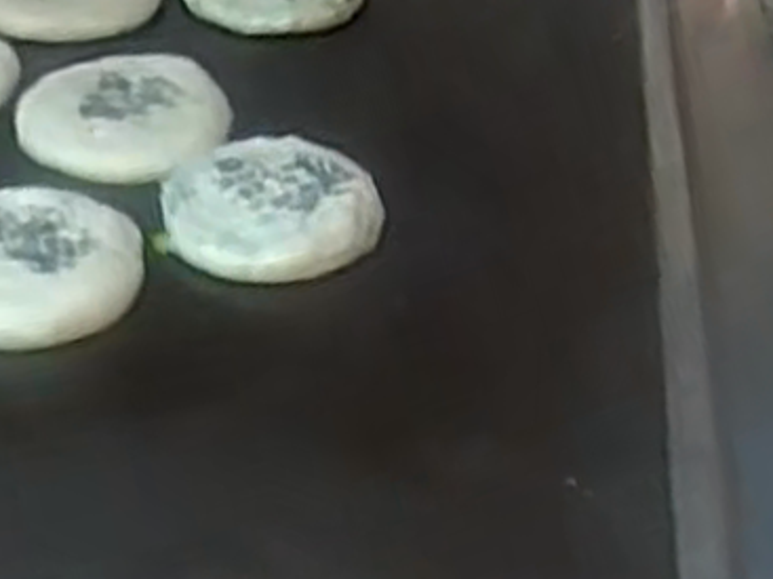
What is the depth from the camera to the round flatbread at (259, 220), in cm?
86.2
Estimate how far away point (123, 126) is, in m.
0.908
